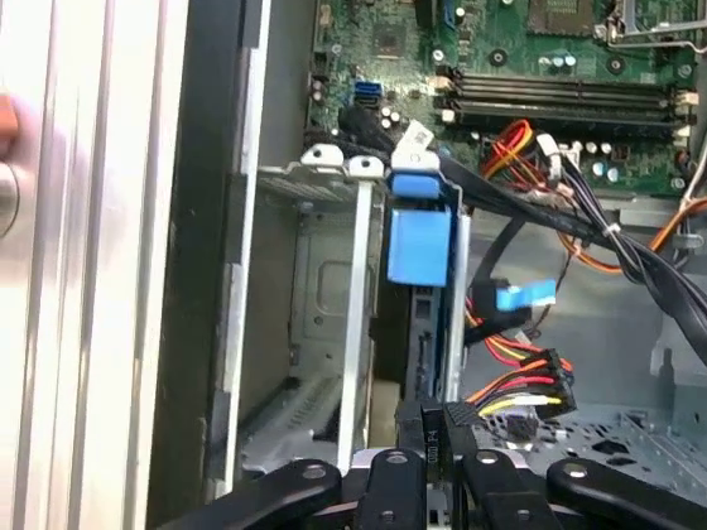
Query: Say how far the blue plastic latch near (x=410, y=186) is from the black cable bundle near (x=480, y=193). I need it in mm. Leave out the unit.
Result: 87
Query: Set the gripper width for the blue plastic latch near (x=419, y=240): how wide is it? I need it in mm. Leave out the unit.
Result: 21
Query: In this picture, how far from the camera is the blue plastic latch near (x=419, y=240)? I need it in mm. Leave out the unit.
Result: 182
